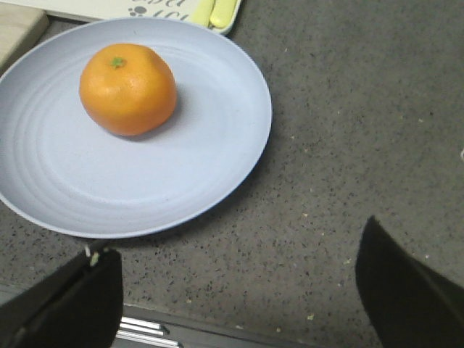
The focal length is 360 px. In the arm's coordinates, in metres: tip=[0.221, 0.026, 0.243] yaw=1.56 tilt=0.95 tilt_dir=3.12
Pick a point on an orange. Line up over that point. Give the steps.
Orange: pixel (127, 88)
Going straight down, the gripper lands at: (235, 333)
Error right in the picture ≈ -0.077 m
Error up in the picture ≈ 0.152 m
Picture right, in the arm's axes = (cos(yaw), sin(yaw)) = (cos(1.56), sin(1.56)) = (0.011, 1.000)
Picture up, in the arm's axes = (-sin(yaw), cos(yaw)) = (-1.000, 0.011)
Move = error right × picture right + error up × picture up = -0.077 × (0.011, 1.000) + 0.152 × (-1.000, 0.011) = (-0.153, -0.075) m
Target = tip + move = (0.221, 0.026) + (-0.153, -0.075) = (0.068, -0.049) m
Length of the move = √((-0.153)² + (-0.075)²) = 0.170 m
Lined up already (within 0.02 m)? 0.170 ≥ 0.02, so no
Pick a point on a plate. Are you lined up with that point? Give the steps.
Plate: pixel (203, 159)
Going straight down, the gripper lands at: (235, 333)
Error right in the picture ≈ -0.024 m
Error up in the picture ≈ 0.128 m
Picture right, in the arm's axes = (cos(yaw), sin(yaw)) = (cos(1.56), sin(1.56)) = (0.011, 1.000)
Picture up, in the arm's axes = (-sin(yaw), cos(yaw)) = (-1.000, 0.011)
Move = error right × picture right + error up × picture up = -0.024 × (0.011, 1.000) + 0.128 × (-1.000, 0.011) = (-0.128, -0.023) m
Target = tip + move = (0.221, 0.026) + (-0.128, -0.023) = (0.093, 0.003) m
Length of the move = √((-0.128)² + (-0.023)²) = 0.130 m
Lined up (within 0.02 m)? 0.130 ≥ 0.02, so no
